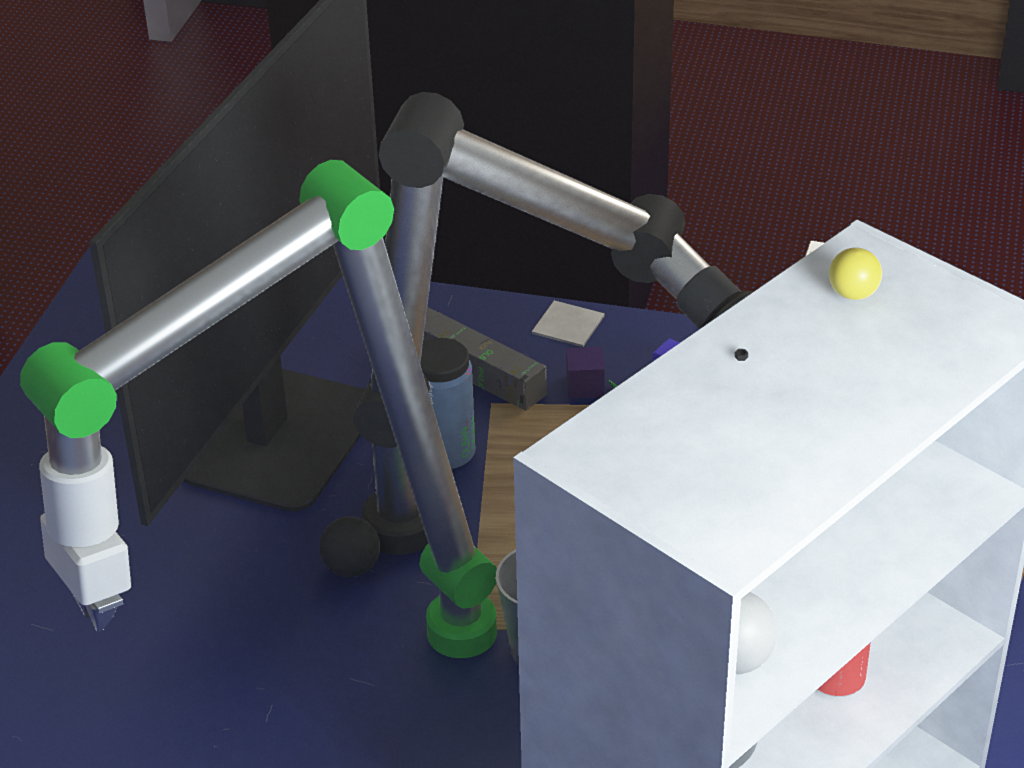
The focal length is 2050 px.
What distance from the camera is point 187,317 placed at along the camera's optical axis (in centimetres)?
167.4

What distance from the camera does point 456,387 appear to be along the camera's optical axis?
2.273m

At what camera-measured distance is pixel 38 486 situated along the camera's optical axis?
2.344 metres

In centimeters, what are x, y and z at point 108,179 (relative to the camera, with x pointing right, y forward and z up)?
(-84.5, 429.3, 42.8)

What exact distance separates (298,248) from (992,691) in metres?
0.777

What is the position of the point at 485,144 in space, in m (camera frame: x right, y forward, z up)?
(-0.025, 1.958, 0.229)

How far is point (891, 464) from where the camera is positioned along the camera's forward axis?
5.001 ft

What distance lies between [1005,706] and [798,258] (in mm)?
2050

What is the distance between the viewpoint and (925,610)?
1.904 m

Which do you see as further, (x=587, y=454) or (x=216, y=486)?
(x=216, y=486)

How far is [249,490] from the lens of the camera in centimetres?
231.7

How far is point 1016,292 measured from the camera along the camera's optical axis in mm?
3927

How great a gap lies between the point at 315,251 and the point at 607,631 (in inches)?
16.23

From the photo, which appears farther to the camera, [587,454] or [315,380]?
[315,380]

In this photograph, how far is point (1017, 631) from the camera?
7.016ft

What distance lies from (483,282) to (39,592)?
64.75 inches

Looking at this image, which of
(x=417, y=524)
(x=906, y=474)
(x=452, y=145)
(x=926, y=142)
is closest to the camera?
(x=906, y=474)
